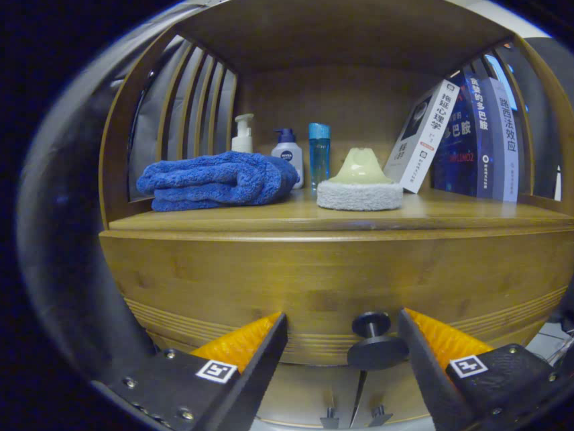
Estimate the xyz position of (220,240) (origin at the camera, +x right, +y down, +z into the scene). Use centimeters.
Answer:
(-4.4, 1.7, 14.0)

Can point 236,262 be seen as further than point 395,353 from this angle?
Yes

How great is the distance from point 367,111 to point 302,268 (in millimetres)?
447

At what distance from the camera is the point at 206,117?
36.1 cm

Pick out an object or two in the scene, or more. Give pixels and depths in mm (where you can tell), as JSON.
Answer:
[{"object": "closed wooden drawer", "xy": [337, 285], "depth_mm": 128}, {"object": "white bottle", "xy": [288, 153], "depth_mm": 395}, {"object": "folded towel", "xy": [216, 180], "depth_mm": 201}, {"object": "drawer knob", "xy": [376, 344], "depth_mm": 97}, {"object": "pump bottle", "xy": [242, 134], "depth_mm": 410}, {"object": "countertop", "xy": [444, 214]}]

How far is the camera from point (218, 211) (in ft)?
0.615

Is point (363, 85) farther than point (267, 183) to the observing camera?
Yes

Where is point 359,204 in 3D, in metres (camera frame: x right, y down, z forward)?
(0.052, -0.010, 0.153)

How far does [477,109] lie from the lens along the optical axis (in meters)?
0.205

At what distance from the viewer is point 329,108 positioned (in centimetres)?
43.4

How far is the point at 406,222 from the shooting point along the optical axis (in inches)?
4.59

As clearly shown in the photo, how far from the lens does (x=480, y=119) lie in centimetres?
20.7

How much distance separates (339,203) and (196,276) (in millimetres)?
125

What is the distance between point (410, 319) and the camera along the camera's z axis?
10.2cm

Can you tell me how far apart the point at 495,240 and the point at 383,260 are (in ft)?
0.285

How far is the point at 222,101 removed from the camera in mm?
423

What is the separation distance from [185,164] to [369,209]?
7.62 inches

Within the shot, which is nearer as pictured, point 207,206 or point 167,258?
point 167,258
